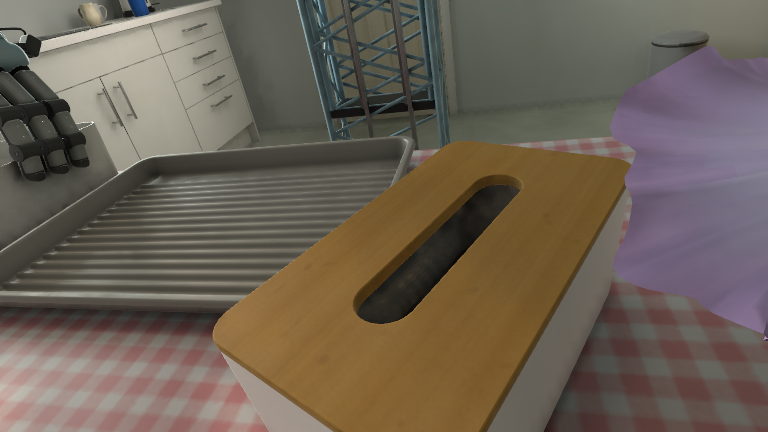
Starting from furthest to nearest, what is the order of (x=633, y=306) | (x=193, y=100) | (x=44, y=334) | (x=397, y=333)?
(x=193, y=100), (x=44, y=334), (x=633, y=306), (x=397, y=333)

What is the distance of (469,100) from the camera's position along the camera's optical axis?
9.251ft

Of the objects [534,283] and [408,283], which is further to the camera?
[408,283]

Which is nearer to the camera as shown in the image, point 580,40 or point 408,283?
point 408,283

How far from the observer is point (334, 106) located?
1201 mm

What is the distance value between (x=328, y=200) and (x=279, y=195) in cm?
7.0

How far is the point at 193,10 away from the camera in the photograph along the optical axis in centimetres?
236.6

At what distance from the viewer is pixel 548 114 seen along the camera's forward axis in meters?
2.592

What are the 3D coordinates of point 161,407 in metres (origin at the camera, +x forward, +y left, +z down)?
(0.284, 0.146, 0.126)

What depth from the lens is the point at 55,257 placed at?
0.478m

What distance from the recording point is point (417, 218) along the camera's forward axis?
24.3 centimetres

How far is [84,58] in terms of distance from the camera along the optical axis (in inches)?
69.84

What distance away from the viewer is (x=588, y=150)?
48.8cm

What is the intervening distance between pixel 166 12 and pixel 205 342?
92.67 inches

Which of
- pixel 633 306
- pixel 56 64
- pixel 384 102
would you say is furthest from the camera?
pixel 56 64

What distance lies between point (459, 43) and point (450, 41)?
0.058 metres

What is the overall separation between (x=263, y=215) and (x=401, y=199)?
0.837ft

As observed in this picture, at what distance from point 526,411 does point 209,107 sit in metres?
2.686

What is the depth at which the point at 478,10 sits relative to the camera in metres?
2.528

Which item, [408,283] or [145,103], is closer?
[408,283]

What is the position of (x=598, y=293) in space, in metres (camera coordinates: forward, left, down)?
(0.260, -0.128, 0.046)

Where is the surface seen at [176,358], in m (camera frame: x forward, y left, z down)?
(0.320, 0.153, 0.105)

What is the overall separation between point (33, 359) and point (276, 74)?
9.522 ft
